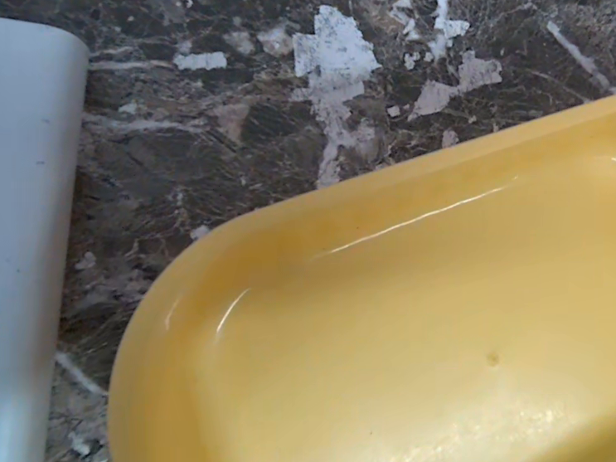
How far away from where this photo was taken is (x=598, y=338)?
0.232 meters

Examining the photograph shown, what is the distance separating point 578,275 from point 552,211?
3.0 cm

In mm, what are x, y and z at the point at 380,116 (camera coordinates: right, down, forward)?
(31, -45, 234)

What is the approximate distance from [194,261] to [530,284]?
5.56 inches

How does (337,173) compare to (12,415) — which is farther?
(337,173)

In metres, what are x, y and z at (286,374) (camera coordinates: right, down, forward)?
(-0.005, 0.050, 0.226)

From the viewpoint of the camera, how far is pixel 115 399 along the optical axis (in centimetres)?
16.3

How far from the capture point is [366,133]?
23.3 centimetres

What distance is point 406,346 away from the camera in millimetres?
228

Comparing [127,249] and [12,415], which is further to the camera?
[127,249]

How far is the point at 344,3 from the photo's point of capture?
9.26 inches

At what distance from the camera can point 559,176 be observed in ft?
0.770

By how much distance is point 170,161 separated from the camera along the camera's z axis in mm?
230

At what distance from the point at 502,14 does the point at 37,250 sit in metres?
0.195

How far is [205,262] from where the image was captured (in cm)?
16.8

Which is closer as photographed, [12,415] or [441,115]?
[12,415]

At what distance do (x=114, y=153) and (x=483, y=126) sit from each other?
0.144 metres

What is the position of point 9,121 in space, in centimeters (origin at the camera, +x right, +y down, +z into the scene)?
(-8.6, -3.2, 20.3)

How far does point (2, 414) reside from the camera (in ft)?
0.654

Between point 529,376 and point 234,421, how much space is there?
0.119 meters
